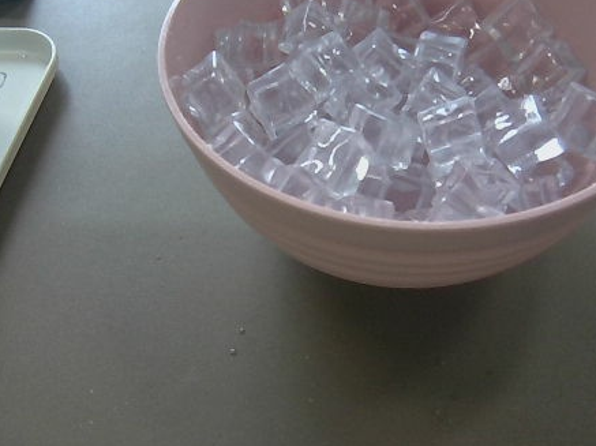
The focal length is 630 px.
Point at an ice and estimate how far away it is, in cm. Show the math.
Pixel: (282, 102)
Edge pixels: (263, 73), (294, 124)
Apparent size = √((294 − 263)² + (124 − 73)²) = 60 px
Actual size ≈ 2.6 cm
Distance = focal length × actual size ÷ apparent size = 630 × 2.6 ÷ 60 = 27.3 cm
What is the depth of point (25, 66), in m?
0.394
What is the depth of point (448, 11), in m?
0.324
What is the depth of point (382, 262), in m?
0.210
